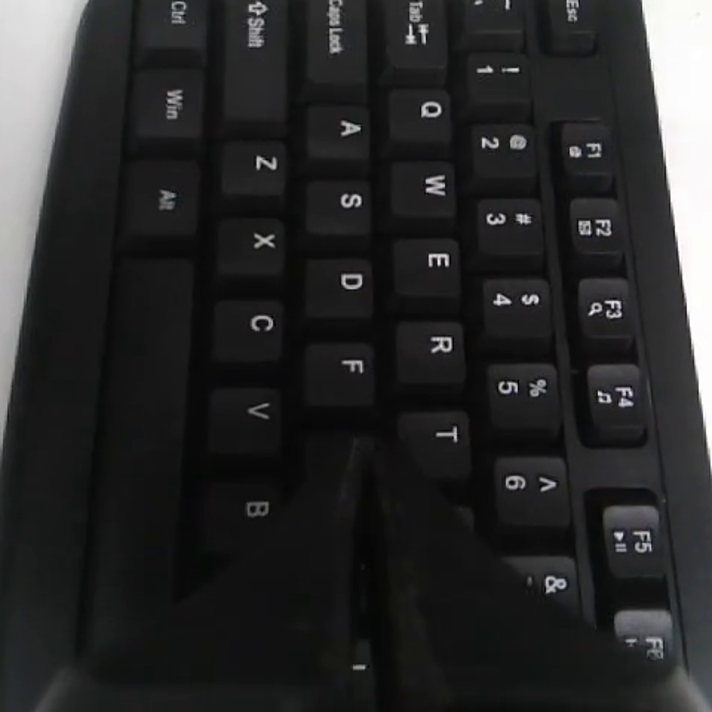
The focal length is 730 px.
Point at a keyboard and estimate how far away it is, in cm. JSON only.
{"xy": [355, 215], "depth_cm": 16.1}
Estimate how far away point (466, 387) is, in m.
0.153
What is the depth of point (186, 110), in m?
0.167
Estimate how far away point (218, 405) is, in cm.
14.8
